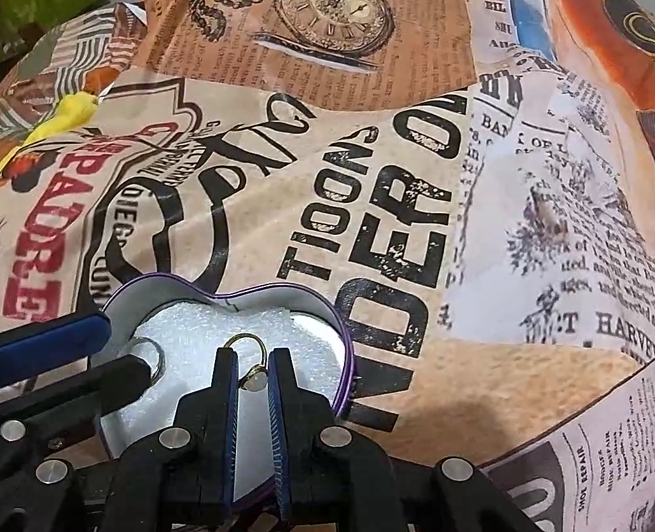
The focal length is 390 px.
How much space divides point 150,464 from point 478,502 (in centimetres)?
6.5

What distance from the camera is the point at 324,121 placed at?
29.5 cm

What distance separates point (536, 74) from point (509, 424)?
0.249 meters

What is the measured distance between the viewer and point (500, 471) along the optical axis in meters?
0.107

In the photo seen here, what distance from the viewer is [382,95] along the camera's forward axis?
33.0 cm

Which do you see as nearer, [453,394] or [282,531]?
[282,531]

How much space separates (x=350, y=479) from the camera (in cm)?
6.8

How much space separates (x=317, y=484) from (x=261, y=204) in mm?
139

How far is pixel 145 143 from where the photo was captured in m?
0.262

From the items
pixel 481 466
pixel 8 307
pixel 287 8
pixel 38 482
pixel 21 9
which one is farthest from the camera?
pixel 21 9

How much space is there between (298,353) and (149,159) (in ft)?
0.557

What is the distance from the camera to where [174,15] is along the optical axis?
1.049ft

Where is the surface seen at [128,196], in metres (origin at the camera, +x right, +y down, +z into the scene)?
(-0.107, -0.039, 0.192)

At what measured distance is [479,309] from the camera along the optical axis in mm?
160

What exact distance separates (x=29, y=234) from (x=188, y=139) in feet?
0.457

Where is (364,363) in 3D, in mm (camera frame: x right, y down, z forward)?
(16, 39, 157)

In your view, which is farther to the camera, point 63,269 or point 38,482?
point 63,269

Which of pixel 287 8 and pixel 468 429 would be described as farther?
pixel 287 8

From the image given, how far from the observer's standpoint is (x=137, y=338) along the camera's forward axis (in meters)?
0.144

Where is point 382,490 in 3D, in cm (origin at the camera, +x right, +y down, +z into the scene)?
(1.2, 4.1, 6.5)

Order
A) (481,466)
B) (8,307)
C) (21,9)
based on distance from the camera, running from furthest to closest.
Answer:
(21,9) → (8,307) → (481,466)

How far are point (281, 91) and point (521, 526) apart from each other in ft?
1.128

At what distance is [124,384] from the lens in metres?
0.102
